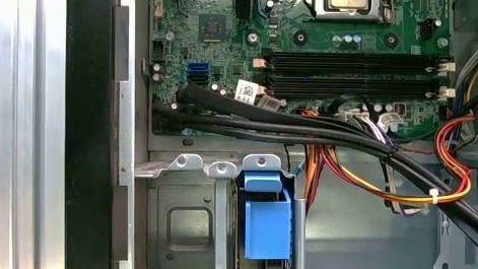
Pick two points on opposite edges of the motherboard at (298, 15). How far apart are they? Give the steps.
Actual size ≈ 24.3 cm
Edges: (152, 15), (449, 15)
Size in pixels = 449 - 152 = 297 px
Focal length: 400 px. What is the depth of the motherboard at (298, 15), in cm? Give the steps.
Distance from the camera = focal length · actual size / size in pixels = 400 · 24.3 / 297 = 32.7 cm
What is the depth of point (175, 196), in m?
0.333
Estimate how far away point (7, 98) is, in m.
0.333
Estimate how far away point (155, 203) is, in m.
0.332
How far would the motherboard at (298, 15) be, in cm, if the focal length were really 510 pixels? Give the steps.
Distance from the camera = focal length · actual size / size in pixels = 510 · 24.3 / 297 = 41.7 cm
